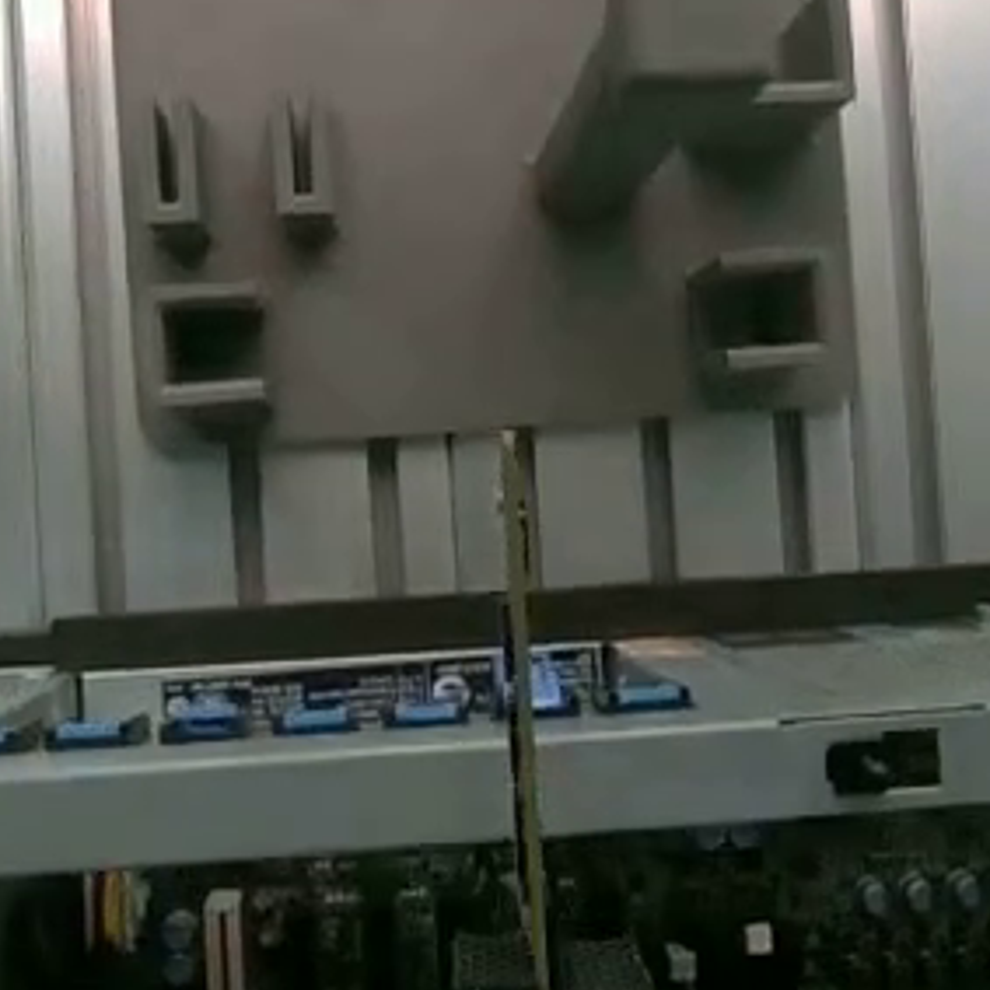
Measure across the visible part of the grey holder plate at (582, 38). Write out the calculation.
Real size ≈ 20.0 cm
Edge pixels: (118, 69), (844, 21)
Size in the image = sqrt((844 - 118)^2 + (69 - 21)^2) = 728 px
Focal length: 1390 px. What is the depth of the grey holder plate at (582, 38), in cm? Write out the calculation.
Depth = focal length * real size / size in the image = 1390 * 20.0 / 728 = 38.2 cm
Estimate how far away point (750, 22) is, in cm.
26.0
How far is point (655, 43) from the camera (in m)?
0.26
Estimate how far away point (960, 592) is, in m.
0.39
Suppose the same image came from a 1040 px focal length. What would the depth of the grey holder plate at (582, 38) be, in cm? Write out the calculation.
Depth = focal length * real size / size in the image = 1040 * 20.0 / 728 = 28.6 cm
